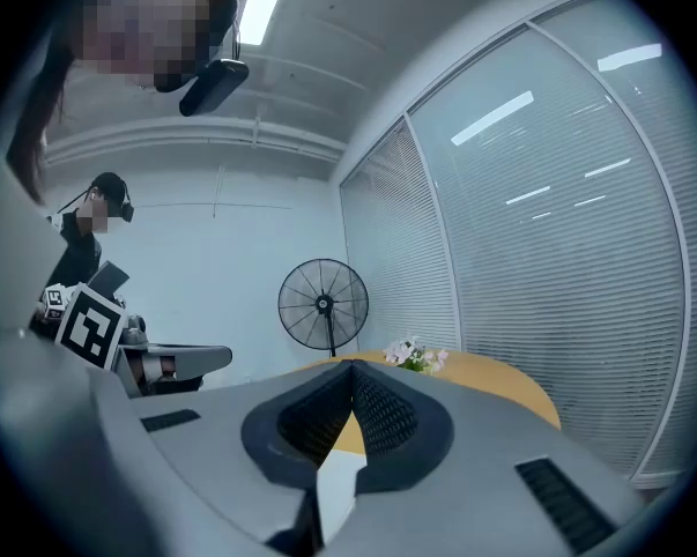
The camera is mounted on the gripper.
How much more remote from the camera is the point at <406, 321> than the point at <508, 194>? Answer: roughly 60.5 centimetres
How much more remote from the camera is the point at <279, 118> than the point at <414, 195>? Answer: roughly 60.8 centimetres
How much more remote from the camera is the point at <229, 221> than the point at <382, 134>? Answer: roughly 31.7 centimetres
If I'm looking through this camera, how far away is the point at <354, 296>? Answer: roughly 147.0 centimetres
